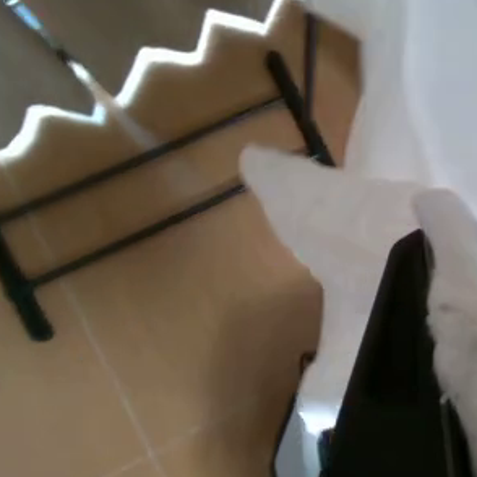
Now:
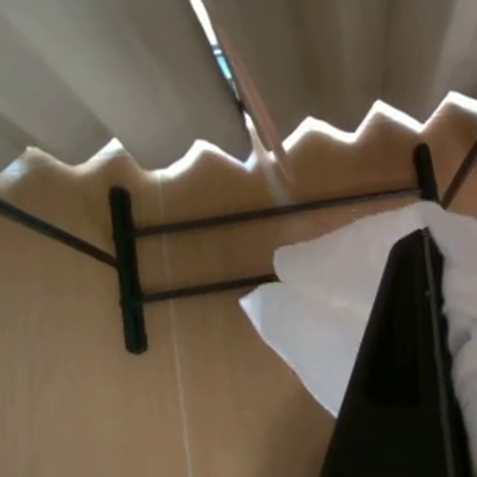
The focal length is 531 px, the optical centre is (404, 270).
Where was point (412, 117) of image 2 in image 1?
[251, 18]
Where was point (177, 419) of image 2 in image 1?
[110, 389]
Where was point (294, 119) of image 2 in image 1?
[127, 54]
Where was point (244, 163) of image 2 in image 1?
[91, 116]
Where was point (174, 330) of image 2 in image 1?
[75, 305]
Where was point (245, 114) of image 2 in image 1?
[72, 63]
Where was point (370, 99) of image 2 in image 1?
[201, 10]
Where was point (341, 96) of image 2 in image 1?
[168, 14]
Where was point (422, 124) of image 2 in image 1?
[263, 24]
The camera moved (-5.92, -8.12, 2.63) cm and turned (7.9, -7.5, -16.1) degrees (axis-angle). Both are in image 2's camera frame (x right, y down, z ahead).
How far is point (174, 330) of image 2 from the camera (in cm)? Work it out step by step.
In image 1: (75, 305)
Lens distortion: small
Without the rotation = (75, 305) rotated by (-7.9, 7.5, 16.1) degrees = (155, 295)
Disparity in y = 295 - 330 = -35 px
Pixels from centre = 295 - 270 = 25 px
Depth = (focal length × move down - pixels from centre × move ahead) / disparity = (531 × (-8.12) - 25 × 2.63) / (-35) = (-4311.72 - 65.75) / (-35) = -4377.47 / (-35) = 125.1 cm
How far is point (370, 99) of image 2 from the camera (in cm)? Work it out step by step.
In image 1: (201, 10)
Lens distortion: small
Without the rotation = (201, 10) rotated by (-7.9, 7.5, 16.1) degrees = (348, 69)
Disparity in y = 69 - 99 = -30 px
Pixels from centre = 69 - 270 = -201 px
Depth = (focal length × move down - pixels from centre × move ahead) / disparity = (531 × (-8.12) - (-201) × 2.63) / (-30) = (-4311.72 - (-528.63)) / (-30) = -3783.09 / (-30) = 126.1 cm
